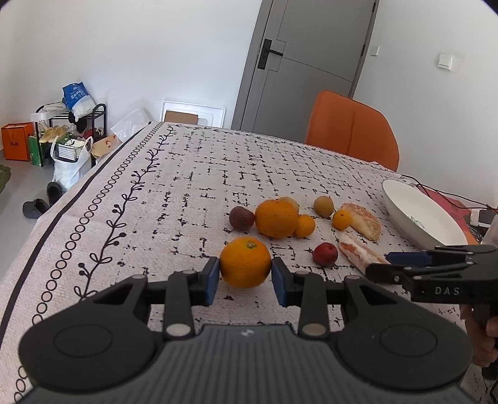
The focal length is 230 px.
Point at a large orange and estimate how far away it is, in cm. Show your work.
Location: (244, 258)
Endpoints: (244, 236), (246, 287)
Apparent size = √((246 - 244)² + (287 - 236)²) = 51 px
True size ≈ 3.5 cm
Depth = focal length · true size / apparent size = 230 · 3.5 / 51 = 15.8 cm
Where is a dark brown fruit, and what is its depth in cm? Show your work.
Location: (241, 218)
Endpoints: (230, 213), (252, 225)
Apparent size = √((252 - 230)² + (225 - 213)²) = 25 px
True size ≈ 2.5 cm
Depth = focal length · true size / apparent size = 230 · 2.5 / 25 = 23.0 cm
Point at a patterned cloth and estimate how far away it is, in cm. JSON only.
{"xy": [151, 209], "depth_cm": 22.1}
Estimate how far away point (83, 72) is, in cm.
122.5
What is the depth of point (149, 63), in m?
1.312
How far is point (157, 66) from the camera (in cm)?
133.7
